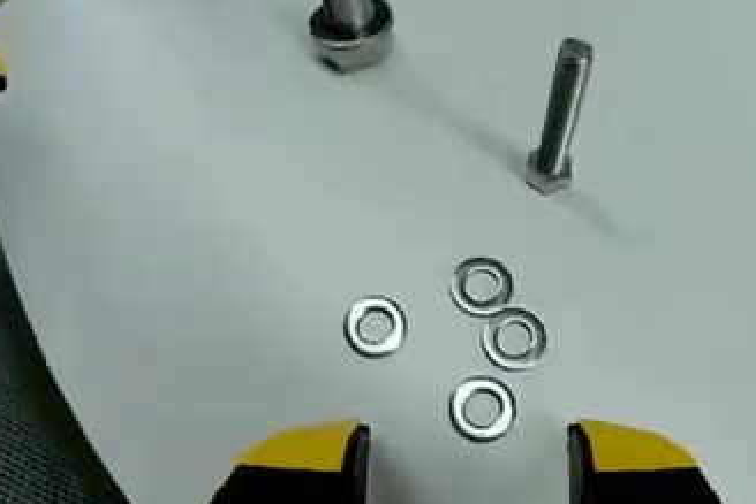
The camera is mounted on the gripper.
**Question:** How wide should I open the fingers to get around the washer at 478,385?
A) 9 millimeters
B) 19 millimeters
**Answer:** B

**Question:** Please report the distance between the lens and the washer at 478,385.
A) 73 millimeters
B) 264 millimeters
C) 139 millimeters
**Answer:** C

